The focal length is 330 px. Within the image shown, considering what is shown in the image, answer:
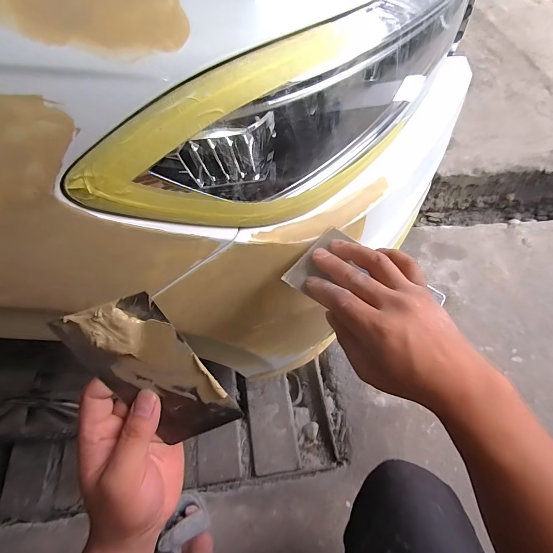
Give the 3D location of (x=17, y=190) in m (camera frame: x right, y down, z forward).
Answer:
(-0.156, -0.052, 0.197)

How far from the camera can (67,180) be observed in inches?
8.08

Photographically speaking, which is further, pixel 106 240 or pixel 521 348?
pixel 521 348

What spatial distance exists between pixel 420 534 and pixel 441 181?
3.641 feet

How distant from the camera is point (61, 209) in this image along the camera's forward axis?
0.699 feet

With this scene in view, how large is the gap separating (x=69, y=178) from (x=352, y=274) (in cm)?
21.0

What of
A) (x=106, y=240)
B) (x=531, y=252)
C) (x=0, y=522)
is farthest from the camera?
(x=531, y=252)

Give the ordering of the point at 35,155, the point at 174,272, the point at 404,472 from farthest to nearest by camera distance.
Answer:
1. the point at 404,472
2. the point at 174,272
3. the point at 35,155

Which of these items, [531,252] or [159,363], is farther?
[531,252]

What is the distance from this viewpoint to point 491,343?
0.839 m

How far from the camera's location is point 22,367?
1.342ft

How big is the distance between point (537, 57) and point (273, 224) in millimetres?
1819

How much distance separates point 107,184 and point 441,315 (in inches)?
10.13

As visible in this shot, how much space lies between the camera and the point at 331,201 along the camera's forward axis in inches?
12.68

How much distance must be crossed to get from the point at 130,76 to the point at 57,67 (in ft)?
0.118

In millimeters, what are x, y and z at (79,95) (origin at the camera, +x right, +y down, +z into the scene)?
(-110, -102, 184)

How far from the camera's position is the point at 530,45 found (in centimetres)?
160.1

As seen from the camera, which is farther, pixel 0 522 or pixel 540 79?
pixel 540 79

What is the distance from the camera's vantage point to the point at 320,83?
24.2 cm

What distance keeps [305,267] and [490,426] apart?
7.10 inches

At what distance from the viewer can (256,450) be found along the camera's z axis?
2.425 feet

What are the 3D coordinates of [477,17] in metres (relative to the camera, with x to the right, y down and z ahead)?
(1.075, -1.384, 1.751)

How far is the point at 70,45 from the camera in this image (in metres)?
0.177
